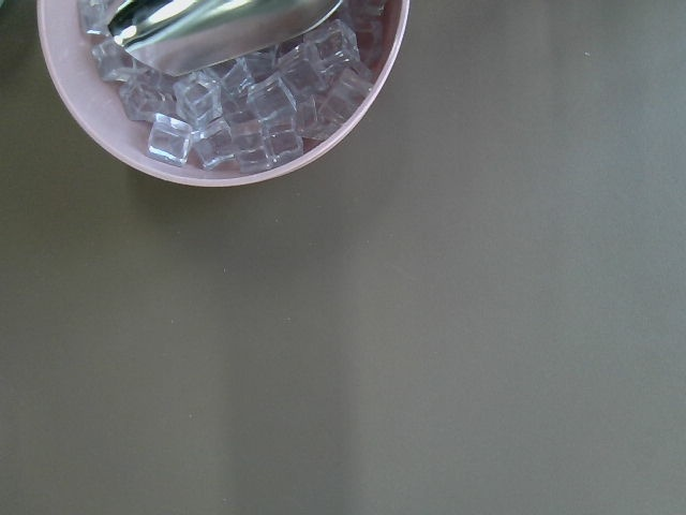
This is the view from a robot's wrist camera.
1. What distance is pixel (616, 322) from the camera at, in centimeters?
About 32.3 cm.
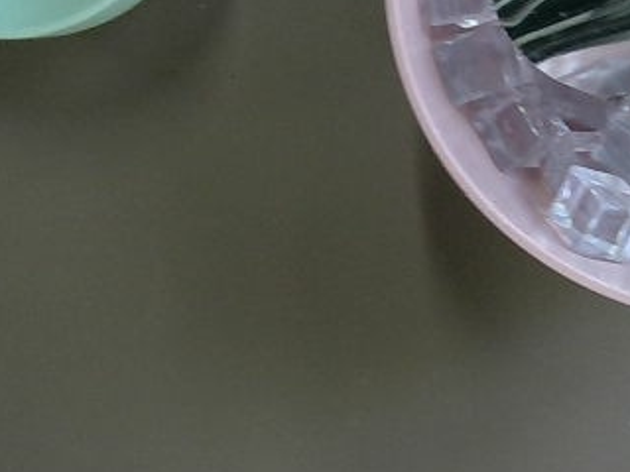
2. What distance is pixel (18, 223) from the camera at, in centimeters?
About 39.1 cm.
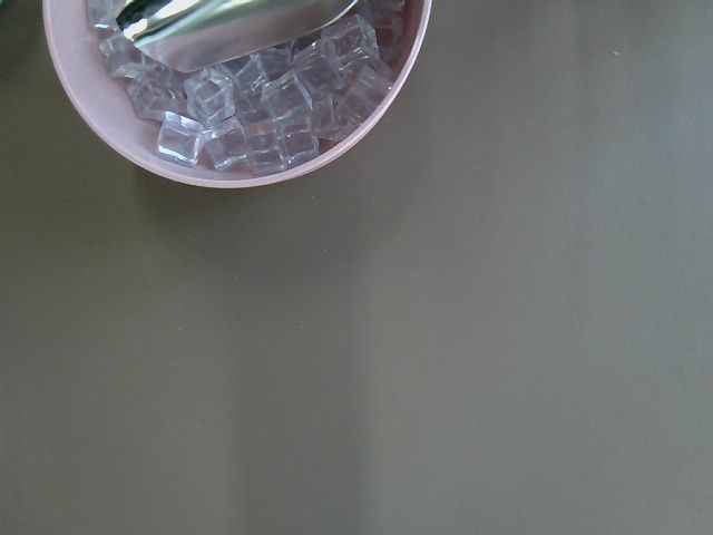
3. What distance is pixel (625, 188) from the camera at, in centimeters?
About 32.2 cm.
